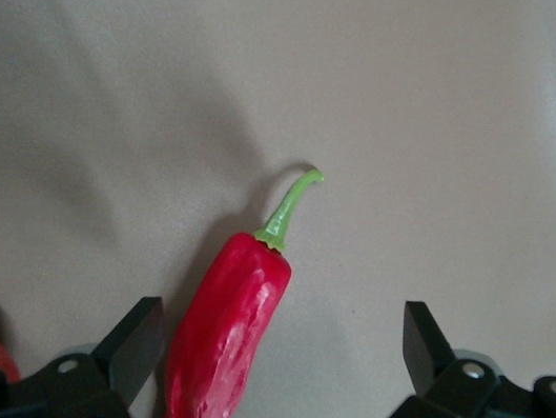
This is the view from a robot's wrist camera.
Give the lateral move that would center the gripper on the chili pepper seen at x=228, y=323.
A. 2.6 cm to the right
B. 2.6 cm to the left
B. 2.6 cm to the left
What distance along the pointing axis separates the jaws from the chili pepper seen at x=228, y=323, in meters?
0.015 m.
